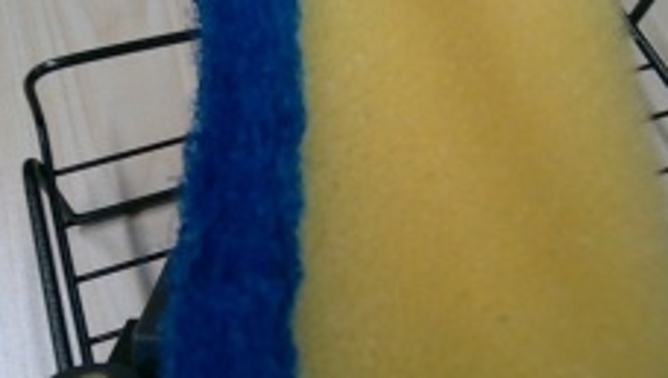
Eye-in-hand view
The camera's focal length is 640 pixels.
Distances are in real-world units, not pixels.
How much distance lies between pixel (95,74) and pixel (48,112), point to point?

Roughly 2 cm in a straight line.

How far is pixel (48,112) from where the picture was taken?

About 23 cm from the camera.

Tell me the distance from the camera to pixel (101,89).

Pixel (101,89) sits about 24 cm away.

